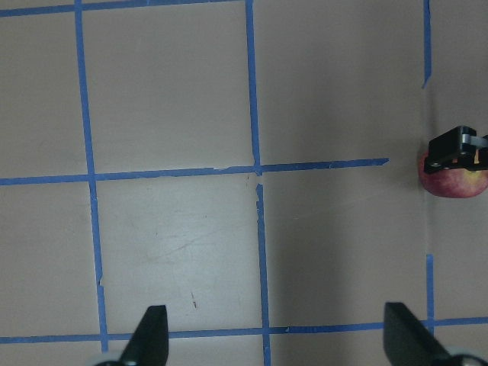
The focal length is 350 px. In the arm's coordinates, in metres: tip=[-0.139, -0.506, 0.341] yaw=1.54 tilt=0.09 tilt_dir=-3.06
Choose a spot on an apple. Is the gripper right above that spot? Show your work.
Apple: at (451, 183)
Spot straight below the gripper: (259, 218)
Gap right in the image ≈ 0.237 m
Gap up in the image ≈ 0.046 m
Image right, in the arm's axes = (cos(yaw), sin(yaw)) = (cos(1.54), sin(1.54)) = (0.031, 1.000)
Image up, in the arm's axes = (-sin(yaw), cos(yaw)) = (-1.000, 0.031)
Move = gap right × image right + gap up × image up = 0.237 × (0.031, 1.000) + 0.046 × (-1.000, 0.031) = (-0.039, 0.238) m
New position = tip + move = (-0.139, -0.506) + (-0.039, 0.238) = (-0.178, -0.268) m
Distance to move = √((-0.039)² + 0.238²) = 0.241 m
Lined up (within 0.02 m)? 0.241 ≥ 0.02, so no
